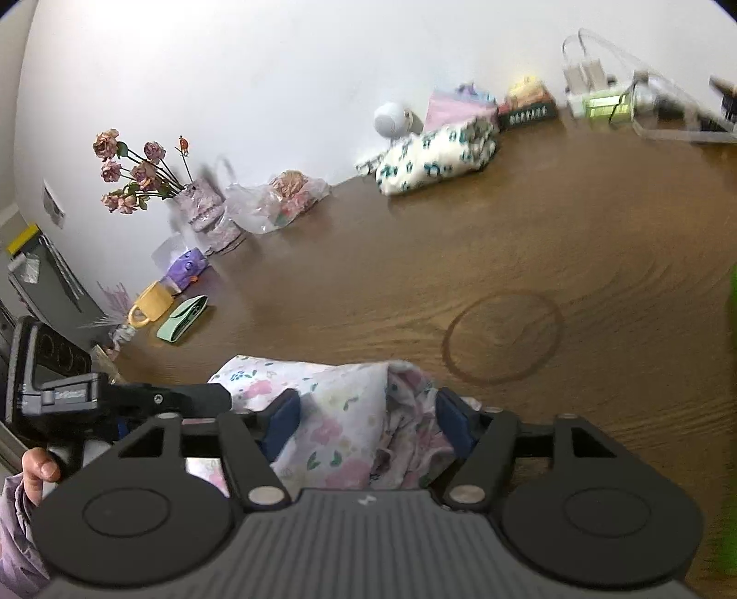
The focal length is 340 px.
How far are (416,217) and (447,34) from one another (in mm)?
448

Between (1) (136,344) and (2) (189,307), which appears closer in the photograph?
(2) (189,307)

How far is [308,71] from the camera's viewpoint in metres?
0.64

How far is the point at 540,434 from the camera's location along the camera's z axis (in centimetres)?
8.0

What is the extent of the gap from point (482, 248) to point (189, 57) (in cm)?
99.5

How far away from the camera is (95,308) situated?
2411 millimetres

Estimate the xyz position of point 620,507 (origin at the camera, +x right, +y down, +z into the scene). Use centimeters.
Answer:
(4.6, 3.6, 4.3)

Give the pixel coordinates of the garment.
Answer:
[341, 414]

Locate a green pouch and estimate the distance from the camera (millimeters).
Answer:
(184,317), 564 millimeters

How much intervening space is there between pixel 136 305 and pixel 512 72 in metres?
1.07

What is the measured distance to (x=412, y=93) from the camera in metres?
0.62

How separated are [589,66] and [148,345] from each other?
103.6cm

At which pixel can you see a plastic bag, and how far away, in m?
(276, 202), 0.737 m

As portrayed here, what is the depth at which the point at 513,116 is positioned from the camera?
0.50m

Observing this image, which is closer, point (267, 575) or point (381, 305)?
point (267, 575)

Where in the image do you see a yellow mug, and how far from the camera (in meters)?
[152, 303], 0.803 meters

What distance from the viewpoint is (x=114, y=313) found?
2280mm

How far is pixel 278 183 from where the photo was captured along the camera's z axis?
74.2cm

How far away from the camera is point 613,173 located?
26.2cm

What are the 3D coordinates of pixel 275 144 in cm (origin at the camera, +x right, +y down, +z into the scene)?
(-25.4, -45.4, 82.1)

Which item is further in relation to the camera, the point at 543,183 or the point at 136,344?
the point at 136,344
